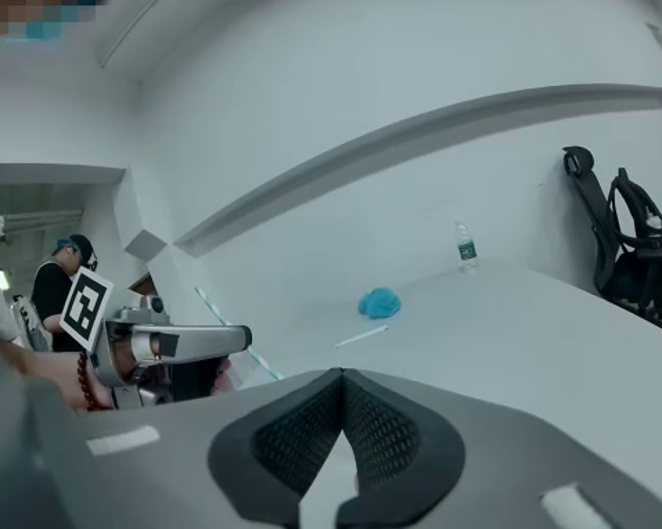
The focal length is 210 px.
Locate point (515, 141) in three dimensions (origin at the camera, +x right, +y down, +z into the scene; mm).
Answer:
(978, -674, 794)

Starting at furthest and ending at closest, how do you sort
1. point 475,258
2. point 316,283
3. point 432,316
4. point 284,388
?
point 316,283 → point 475,258 → point 432,316 → point 284,388

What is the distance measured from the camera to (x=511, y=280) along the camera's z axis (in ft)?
1.743

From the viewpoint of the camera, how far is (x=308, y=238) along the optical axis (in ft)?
3.822

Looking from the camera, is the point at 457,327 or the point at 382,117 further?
the point at 382,117

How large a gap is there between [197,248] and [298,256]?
0.808 metres

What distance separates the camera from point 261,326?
135.6cm

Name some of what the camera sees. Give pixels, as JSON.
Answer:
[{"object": "straw", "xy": [265, 364]}]

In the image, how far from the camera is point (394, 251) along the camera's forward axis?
1.059 m

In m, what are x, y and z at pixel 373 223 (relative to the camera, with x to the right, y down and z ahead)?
(0.218, -0.214, 1.064)

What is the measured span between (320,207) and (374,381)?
1.094 m

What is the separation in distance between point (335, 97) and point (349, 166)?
1.167 feet

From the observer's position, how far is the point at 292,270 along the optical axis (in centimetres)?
122.3

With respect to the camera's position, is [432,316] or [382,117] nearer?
[432,316]

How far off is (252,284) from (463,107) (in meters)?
1.549

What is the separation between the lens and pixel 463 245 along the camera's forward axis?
2.405ft

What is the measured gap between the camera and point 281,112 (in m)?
0.951

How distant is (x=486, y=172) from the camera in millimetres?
873
